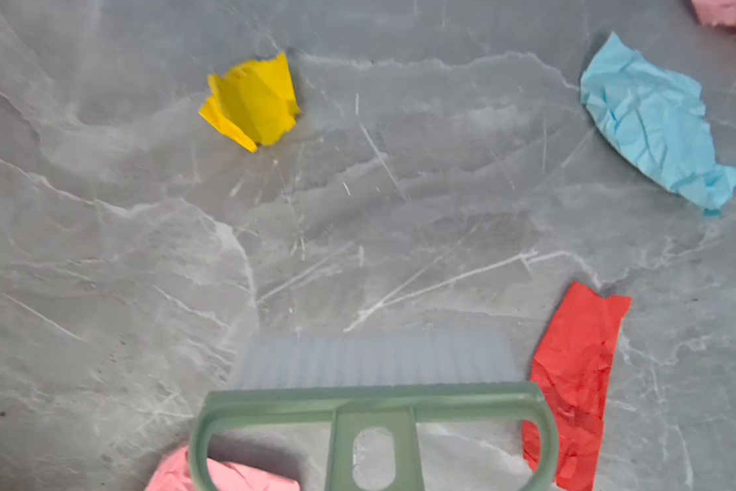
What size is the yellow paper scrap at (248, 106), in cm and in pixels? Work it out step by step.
Real size: about 5.4 cm
Edges: (204, 118), (294, 94)
Apparent size = sqrt((294 - 204)^2 + (118 - 94)^2) = 93 px
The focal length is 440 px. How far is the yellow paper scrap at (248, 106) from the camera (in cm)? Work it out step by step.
Distance = focal length * real size / apparent size = 440 * 5.4 / 93 = 25.5 cm
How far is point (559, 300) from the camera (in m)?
0.23
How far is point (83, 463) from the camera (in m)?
0.26
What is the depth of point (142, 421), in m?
0.26
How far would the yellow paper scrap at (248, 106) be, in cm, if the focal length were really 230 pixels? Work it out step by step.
Distance = focal length * real size / apparent size = 230 * 5.4 / 93 = 13.4 cm
